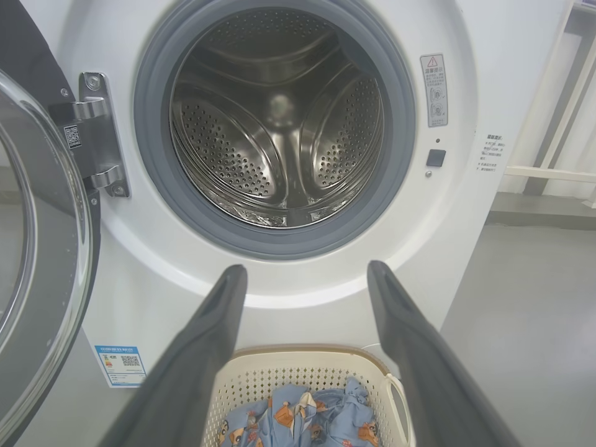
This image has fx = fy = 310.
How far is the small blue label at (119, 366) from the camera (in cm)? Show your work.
Physical span ≈ 7.0 cm
Opposite edges: (102, 366), (143, 366)
Span in pixels = 143 − 102 = 41 px
Distance from the camera = focal length × physical span ÷ span in pixels = 310 × 7.0 ÷ 41 = 52.9 cm
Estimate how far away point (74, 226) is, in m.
0.224
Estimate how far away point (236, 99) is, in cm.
66.6
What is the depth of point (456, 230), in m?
0.441
